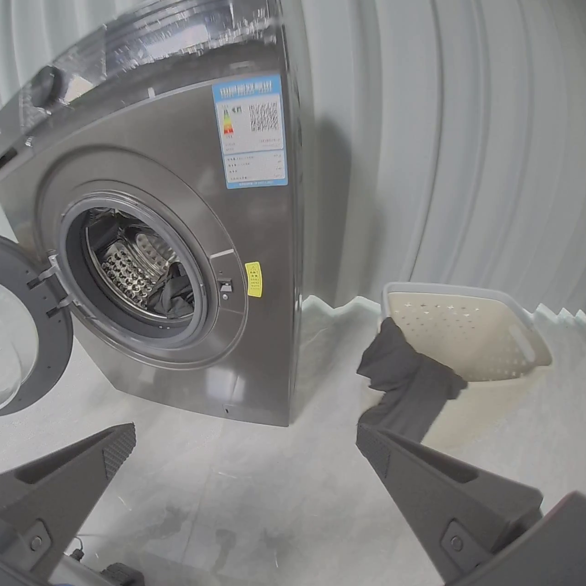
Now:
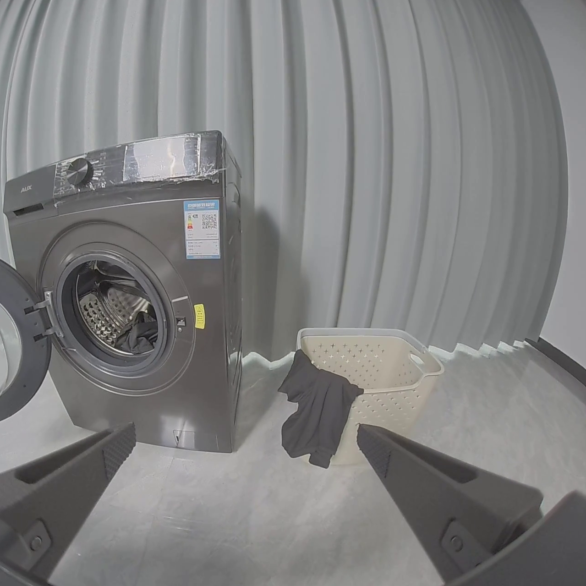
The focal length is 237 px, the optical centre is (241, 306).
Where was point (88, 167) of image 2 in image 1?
[55, 77]
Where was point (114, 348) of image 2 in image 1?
[146, 312]
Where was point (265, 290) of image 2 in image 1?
[331, 222]
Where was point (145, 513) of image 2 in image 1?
[192, 493]
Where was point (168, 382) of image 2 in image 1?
[214, 357]
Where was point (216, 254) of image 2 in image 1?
[280, 177]
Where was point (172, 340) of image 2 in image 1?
[216, 309]
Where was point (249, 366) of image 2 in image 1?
[308, 313]
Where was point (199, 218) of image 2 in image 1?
[245, 112]
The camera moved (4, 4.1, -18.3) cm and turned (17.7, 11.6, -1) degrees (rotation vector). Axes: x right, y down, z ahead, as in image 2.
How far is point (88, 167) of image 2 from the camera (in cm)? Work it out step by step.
Same point in image 1: (55, 77)
Lens distortion: too large to triangulate
Depth by eye: about 38.4 cm
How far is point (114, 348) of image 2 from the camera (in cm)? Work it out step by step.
Same point in image 1: (146, 312)
Lens distortion: too large to triangulate
Depth by eye: about 65.2 cm
